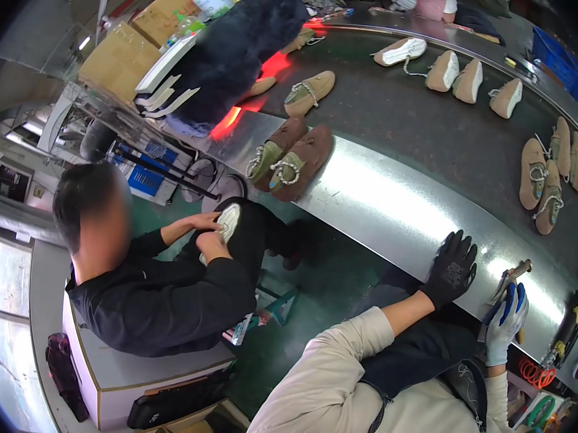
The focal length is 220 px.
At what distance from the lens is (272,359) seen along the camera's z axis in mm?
1132

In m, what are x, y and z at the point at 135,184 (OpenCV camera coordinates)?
(-1.269, -0.275, 1.515)

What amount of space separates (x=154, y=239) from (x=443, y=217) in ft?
3.976

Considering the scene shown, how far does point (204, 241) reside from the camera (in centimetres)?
55.7

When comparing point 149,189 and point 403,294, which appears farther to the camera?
point 149,189

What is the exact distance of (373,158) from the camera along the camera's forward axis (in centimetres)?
53.3

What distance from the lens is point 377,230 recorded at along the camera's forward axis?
482 mm

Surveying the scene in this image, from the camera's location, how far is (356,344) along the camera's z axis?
34.1cm

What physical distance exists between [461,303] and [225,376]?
1.364m

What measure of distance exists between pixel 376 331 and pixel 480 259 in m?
0.285

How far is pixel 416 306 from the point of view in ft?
1.139

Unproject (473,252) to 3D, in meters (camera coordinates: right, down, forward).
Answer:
(0.384, 0.071, 0.341)

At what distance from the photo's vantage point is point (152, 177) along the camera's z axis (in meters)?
1.591

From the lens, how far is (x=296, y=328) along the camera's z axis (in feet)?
3.774

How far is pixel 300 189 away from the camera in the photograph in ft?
1.906

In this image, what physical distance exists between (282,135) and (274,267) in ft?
2.801

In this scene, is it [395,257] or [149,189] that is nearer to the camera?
[395,257]

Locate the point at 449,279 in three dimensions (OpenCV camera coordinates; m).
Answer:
(0.313, 0.121, 0.336)

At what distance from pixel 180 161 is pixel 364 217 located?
169.6 centimetres

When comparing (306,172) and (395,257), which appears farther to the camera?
(306,172)

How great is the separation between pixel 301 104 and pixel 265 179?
29.9cm
